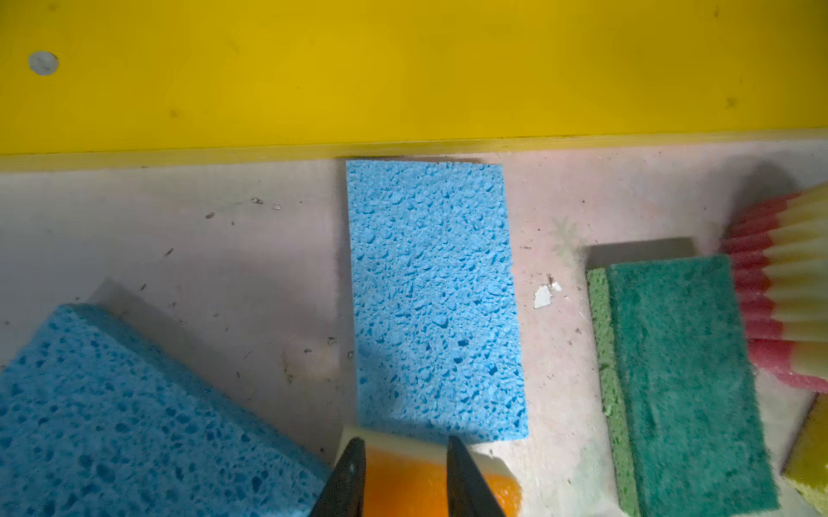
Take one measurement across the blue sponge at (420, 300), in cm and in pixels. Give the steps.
Real size ≈ 7.4 cm
Edges: (354, 304), (514, 296)
Size in the image = sqrt((514 - 354)^2 + (304 - 296)^2) = 160 px
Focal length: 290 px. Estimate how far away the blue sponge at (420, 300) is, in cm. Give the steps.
Depth = focal length * real size / size in the image = 290 * 7.4 / 160 = 13.4 cm
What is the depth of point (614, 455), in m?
0.146
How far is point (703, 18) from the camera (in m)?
0.173
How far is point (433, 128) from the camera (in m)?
0.143
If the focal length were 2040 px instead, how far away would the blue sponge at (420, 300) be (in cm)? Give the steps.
Depth = focal length * real size / size in the image = 2040 * 7.4 / 160 = 94.3 cm
